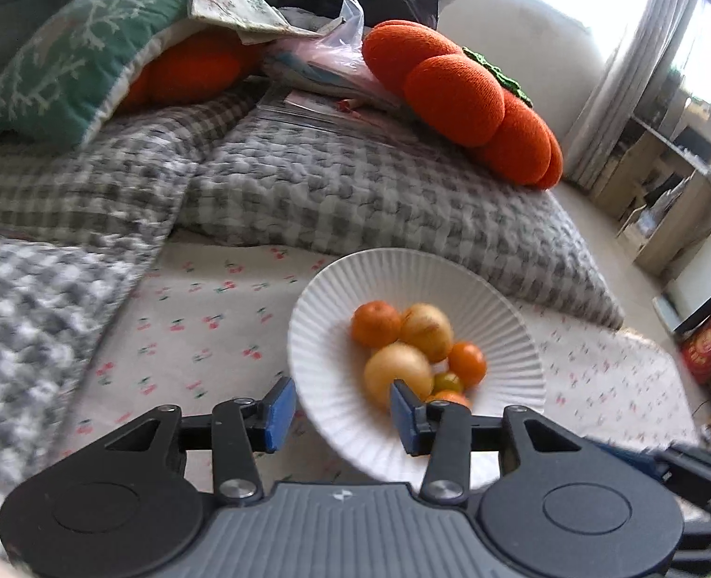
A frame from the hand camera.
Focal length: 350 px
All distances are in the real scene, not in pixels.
est. distance the spot at pixel column 252, row 197 to the spot at pixel column 610, row 228: 2222 millimetres
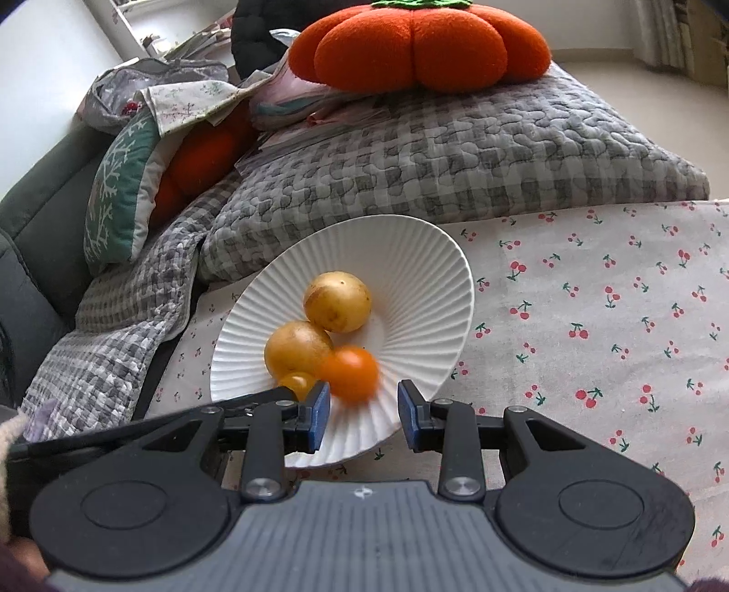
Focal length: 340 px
est. distance the spot at pixel column 125, row 217 to the spot at pixel column 240, row 148: 246 millimetres
